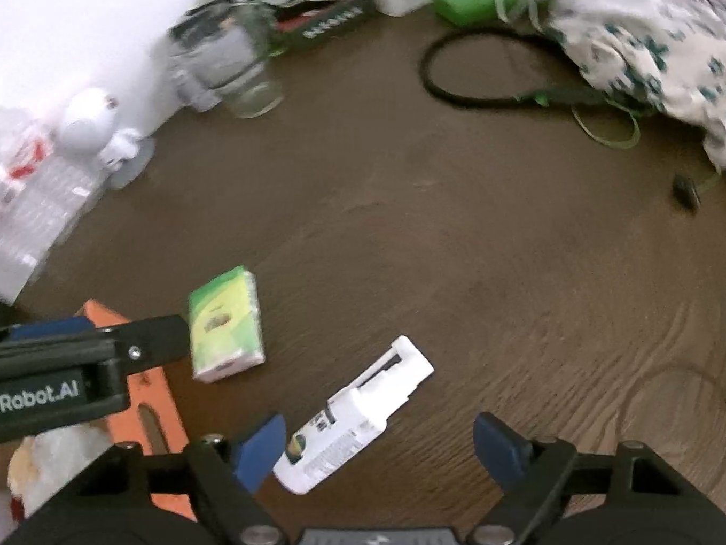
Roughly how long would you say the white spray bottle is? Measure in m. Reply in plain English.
The maximum extent of the white spray bottle is roughly 0.098 m.
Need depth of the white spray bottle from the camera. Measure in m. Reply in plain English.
From where the picture was taken, the white spray bottle is about 0.189 m away.
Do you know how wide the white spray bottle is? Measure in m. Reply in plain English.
The width of the white spray bottle is 0.030 m.
